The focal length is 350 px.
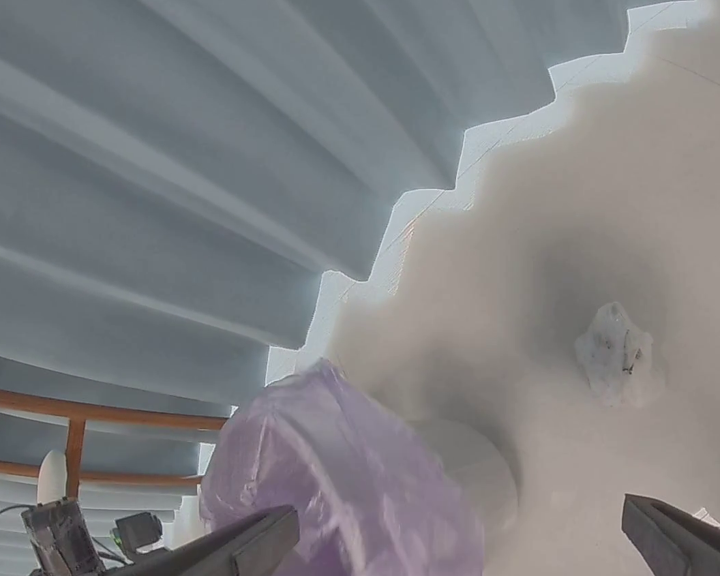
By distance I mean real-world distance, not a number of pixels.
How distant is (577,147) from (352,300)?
19.40 inches

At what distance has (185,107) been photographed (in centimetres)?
41.3

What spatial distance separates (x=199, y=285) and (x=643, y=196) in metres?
0.669

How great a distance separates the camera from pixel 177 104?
40.6 centimetres

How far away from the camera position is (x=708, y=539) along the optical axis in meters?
0.036

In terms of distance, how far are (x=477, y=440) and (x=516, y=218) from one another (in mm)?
338

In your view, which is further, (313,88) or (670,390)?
(313,88)

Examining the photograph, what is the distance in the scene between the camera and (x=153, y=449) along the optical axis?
829 mm

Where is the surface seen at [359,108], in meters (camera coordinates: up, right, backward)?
(0.248, -0.010, -0.481)

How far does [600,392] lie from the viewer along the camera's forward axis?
12.11 inches

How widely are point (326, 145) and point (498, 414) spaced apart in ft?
1.549

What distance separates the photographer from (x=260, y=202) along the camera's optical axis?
19.29 inches

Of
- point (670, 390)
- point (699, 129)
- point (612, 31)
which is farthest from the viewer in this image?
point (612, 31)

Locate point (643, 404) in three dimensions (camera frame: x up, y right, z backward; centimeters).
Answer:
(-11.8, 29.1, -27.5)

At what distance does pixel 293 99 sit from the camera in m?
0.493

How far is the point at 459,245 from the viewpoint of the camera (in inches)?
22.51

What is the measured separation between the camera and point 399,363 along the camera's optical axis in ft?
1.866

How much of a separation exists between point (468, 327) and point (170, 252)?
46.4 centimetres

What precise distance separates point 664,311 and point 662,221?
0.127 m

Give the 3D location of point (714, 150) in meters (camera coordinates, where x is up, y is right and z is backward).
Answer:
(0.213, 0.457, -0.313)

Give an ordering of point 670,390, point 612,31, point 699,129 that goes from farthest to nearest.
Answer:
point 612,31 > point 699,129 > point 670,390

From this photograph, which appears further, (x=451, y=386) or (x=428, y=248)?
(x=428, y=248)

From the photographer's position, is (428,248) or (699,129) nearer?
(699,129)
